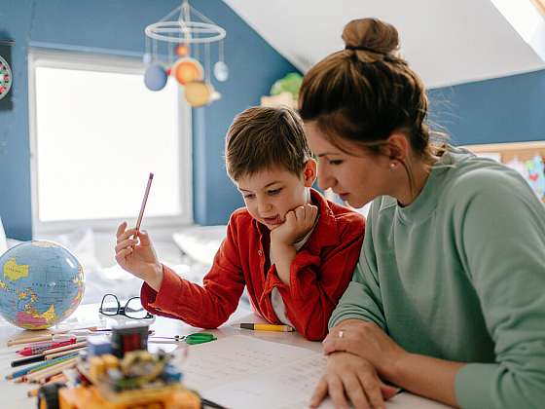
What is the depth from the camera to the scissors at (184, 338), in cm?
117.3
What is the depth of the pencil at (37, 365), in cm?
98.7
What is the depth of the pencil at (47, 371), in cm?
96.8
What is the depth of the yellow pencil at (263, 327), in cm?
123.9
